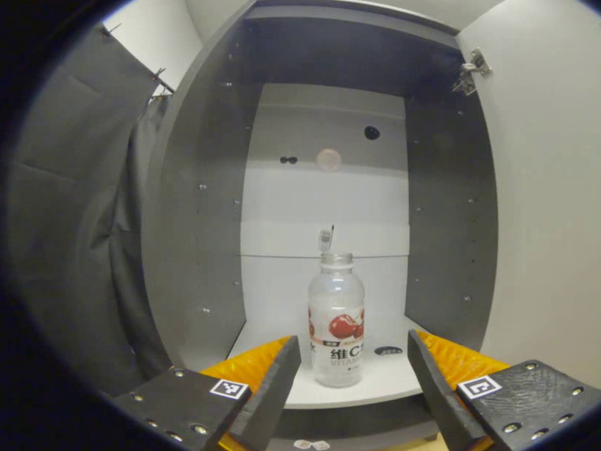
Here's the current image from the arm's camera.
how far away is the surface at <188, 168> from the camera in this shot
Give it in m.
0.232
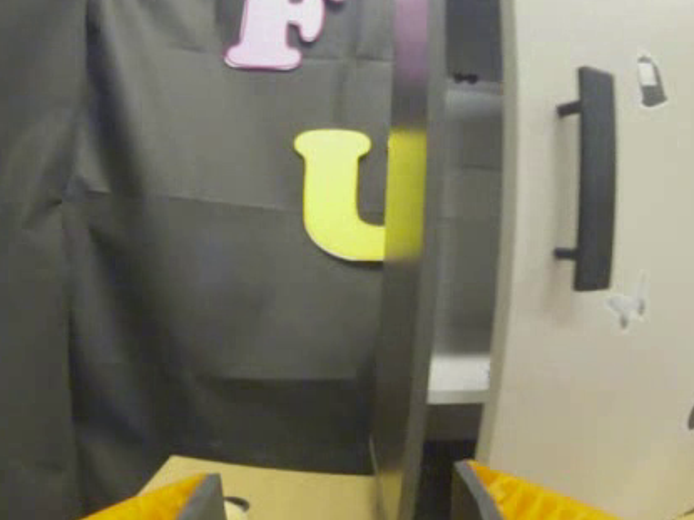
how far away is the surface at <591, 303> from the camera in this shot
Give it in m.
0.112
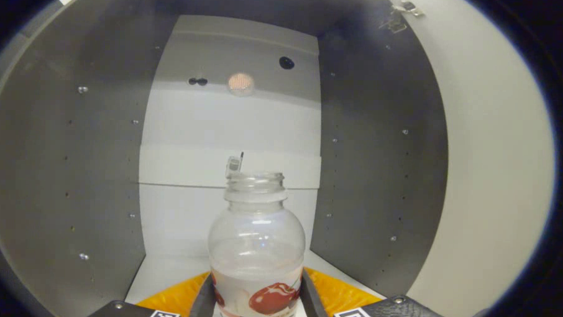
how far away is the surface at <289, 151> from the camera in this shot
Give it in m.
0.438
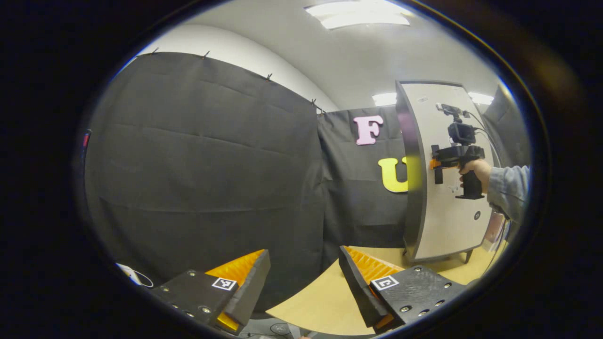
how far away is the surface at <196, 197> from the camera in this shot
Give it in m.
0.524
